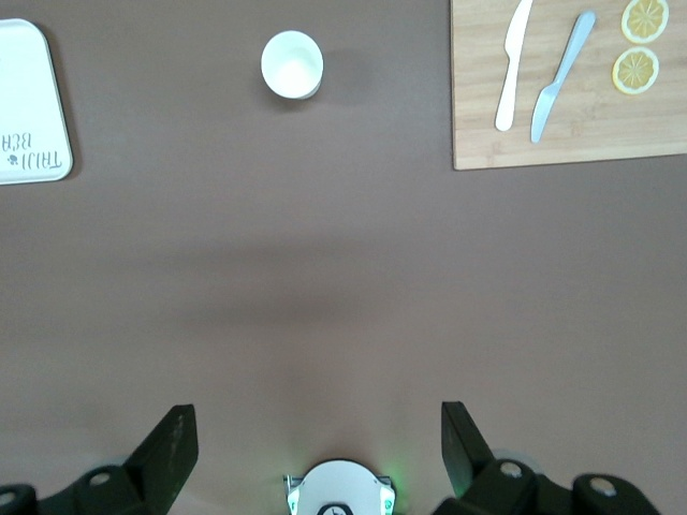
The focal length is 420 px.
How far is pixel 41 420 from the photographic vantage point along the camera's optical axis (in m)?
0.721

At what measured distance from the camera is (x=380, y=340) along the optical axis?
2.179ft

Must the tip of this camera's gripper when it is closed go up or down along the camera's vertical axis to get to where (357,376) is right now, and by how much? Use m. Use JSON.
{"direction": "down", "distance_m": 0.131}

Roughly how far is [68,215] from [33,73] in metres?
0.206

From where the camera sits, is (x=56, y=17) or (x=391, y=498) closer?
(x=56, y=17)

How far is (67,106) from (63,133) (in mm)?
39

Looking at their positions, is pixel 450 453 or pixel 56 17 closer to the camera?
pixel 450 453

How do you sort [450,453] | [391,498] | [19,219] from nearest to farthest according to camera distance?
[450,453] < [19,219] < [391,498]

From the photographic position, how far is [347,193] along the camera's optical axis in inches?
24.29

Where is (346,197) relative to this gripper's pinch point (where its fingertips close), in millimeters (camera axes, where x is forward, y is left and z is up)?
(454, -11, 151)

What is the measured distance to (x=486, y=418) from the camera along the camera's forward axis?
0.686 metres

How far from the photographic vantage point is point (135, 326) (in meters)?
0.676

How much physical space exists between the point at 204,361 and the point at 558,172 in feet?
2.041

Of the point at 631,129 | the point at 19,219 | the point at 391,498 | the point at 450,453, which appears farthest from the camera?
the point at 391,498

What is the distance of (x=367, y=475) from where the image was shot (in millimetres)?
708

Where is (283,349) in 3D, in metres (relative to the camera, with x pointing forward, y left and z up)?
(0.674, 0.101, -0.146)

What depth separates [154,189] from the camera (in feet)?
2.057

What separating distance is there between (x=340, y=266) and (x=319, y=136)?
195 millimetres

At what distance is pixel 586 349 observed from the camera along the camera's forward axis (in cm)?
65.3

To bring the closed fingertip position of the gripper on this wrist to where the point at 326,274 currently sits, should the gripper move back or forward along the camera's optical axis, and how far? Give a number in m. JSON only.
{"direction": "forward", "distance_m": 0.480}

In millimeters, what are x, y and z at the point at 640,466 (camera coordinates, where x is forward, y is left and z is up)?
(693, -495, -349)

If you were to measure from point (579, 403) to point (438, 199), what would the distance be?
0.412 metres

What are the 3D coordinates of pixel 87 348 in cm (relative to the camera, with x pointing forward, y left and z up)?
(68.8, 43.2, -14.9)

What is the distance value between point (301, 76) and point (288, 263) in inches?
10.54

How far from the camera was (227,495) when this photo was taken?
2.422 ft

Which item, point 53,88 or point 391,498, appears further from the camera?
point 391,498

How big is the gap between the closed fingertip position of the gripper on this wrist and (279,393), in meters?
0.561
